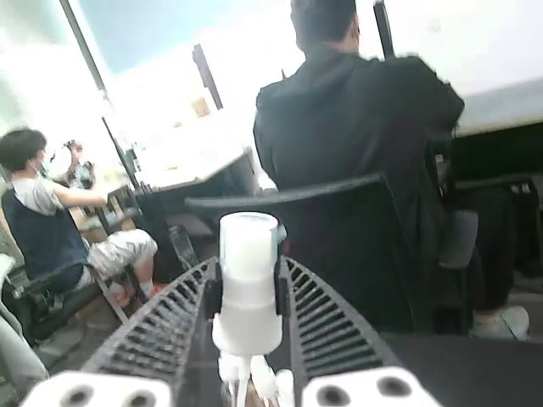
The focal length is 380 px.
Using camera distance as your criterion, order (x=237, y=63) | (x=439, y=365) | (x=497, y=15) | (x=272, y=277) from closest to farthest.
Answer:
(x=272, y=277)
(x=439, y=365)
(x=497, y=15)
(x=237, y=63)

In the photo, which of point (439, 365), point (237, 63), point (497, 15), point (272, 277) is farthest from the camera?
point (237, 63)

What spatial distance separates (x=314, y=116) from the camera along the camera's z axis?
77.0 cm

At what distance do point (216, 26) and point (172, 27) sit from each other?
290 mm

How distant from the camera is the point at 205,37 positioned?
6.967 feet

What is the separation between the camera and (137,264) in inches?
77.01

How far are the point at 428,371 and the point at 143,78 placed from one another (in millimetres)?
2397

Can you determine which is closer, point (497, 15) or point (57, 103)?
point (497, 15)

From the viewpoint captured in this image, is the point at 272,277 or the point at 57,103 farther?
the point at 57,103

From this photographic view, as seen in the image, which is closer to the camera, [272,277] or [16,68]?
[272,277]

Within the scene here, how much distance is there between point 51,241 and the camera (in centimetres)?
171.3

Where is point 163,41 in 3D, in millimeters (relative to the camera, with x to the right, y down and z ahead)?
(-597, -935, 2247)

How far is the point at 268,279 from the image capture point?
130 mm

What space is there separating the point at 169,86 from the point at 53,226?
1107mm

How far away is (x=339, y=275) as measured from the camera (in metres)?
0.799

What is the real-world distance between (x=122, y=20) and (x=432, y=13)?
172.6cm

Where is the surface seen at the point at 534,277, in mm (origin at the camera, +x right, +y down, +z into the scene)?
(938, 268, 1331)

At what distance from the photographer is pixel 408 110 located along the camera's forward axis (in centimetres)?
69.8

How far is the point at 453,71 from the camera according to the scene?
1.611 m

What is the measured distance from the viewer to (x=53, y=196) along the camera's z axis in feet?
5.466

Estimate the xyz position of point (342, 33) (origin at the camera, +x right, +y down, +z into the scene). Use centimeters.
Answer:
(16.3, -35.5, 81.3)

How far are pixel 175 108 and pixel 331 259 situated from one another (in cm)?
191.3

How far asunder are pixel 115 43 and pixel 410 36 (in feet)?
5.730
